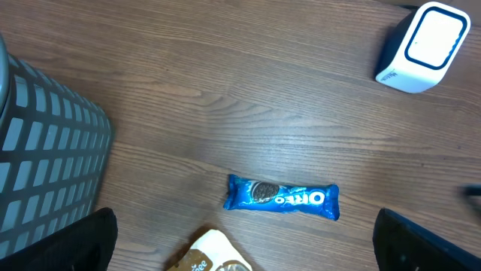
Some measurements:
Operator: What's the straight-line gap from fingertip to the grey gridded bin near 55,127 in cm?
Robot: 23.6 centimetres
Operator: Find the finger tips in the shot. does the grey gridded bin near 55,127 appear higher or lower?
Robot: higher
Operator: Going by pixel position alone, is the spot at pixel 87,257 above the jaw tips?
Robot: no
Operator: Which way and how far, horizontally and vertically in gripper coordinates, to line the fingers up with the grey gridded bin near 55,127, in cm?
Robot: 18.3 centimetres left; 2.5 centimetres down
